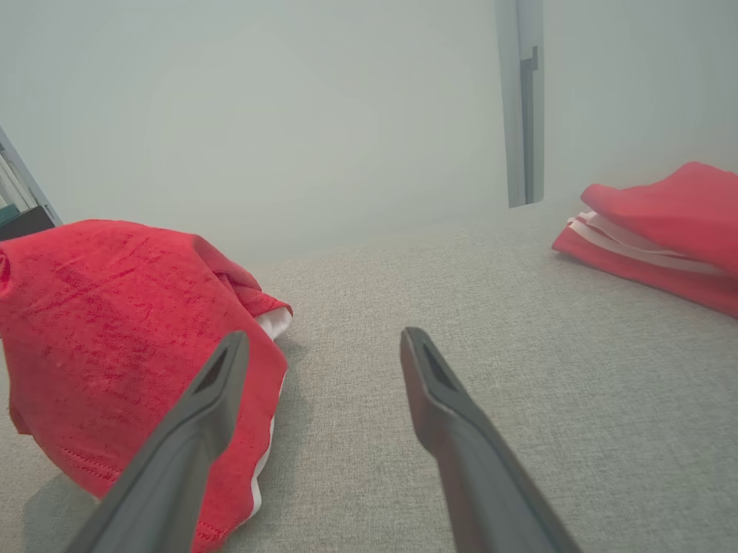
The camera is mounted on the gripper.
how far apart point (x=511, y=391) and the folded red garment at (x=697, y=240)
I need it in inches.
Close to 5.5 in.
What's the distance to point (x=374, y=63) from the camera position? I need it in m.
It's 0.648 m away.
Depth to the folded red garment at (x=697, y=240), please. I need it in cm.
Maybe 23.8 cm.
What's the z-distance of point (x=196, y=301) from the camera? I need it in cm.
It's roughly 17.1 cm from the lens.
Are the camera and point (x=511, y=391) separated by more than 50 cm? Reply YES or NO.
NO.
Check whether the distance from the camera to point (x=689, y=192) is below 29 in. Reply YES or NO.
YES.
